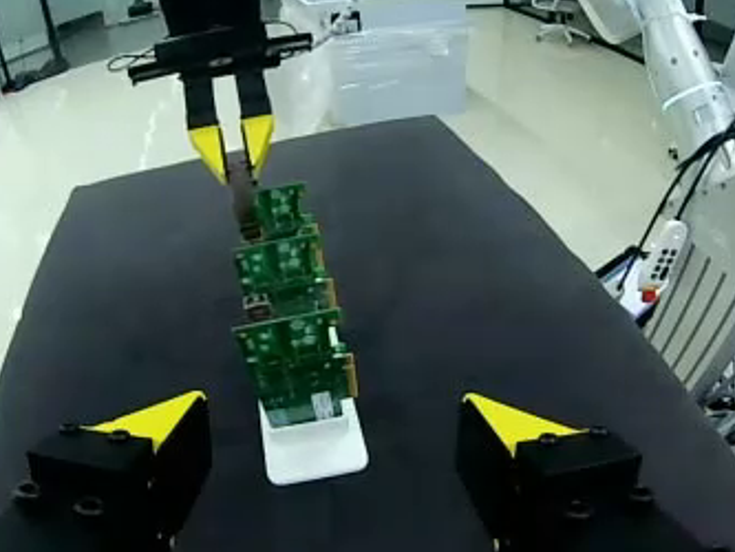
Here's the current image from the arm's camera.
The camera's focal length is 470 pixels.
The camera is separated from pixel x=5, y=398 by 0.38 metres.
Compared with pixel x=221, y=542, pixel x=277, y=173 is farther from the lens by 0.42 metres.
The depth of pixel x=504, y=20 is 4.92 metres.
